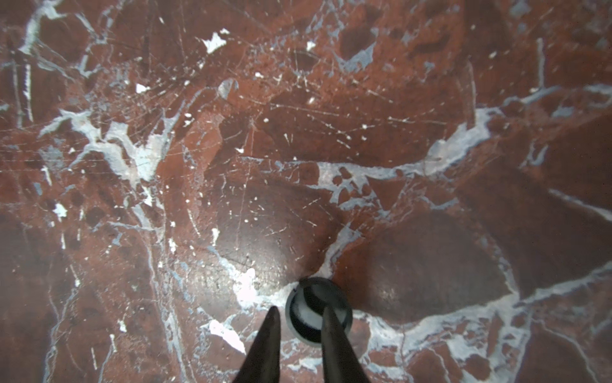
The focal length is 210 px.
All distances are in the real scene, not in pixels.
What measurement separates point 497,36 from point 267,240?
0.14 metres

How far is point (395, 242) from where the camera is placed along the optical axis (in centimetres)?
11.4

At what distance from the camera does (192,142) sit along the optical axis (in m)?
0.12

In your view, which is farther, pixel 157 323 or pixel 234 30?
pixel 157 323

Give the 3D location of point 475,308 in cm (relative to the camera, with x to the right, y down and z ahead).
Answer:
(9.2, 5.6, 11.1)

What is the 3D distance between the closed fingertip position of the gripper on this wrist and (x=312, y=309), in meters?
0.03

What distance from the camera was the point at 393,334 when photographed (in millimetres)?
118

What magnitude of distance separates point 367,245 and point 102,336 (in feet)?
0.61

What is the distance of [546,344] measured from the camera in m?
0.11

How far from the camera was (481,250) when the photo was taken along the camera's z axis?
10.8 centimetres

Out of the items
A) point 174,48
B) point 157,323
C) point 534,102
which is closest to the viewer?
point 534,102

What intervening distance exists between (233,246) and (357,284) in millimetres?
73

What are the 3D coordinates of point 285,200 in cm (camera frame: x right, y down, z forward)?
(-0.8, 0.4, 11.9)

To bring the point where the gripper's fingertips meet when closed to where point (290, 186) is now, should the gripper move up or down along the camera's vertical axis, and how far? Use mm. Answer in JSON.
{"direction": "up", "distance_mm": 54}

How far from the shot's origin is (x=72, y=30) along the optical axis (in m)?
0.13

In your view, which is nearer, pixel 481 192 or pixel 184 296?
pixel 481 192

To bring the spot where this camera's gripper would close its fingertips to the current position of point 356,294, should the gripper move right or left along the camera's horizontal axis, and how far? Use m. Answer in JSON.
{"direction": "right", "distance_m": 0.031}

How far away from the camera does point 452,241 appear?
0.11 meters

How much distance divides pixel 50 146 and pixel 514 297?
280mm

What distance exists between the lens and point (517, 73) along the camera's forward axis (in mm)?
98

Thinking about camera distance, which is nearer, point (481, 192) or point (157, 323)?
point (481, 192)

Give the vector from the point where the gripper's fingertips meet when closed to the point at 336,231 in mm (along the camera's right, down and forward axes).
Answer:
(20, -31, 22)

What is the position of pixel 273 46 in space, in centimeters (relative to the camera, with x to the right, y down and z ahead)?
(-1.4, -7.1, 11.2)

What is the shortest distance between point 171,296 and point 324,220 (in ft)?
0.35

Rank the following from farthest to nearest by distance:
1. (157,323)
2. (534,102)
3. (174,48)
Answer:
(157,323), (174,48), (534,102)

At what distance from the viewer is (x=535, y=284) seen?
0.349 ft
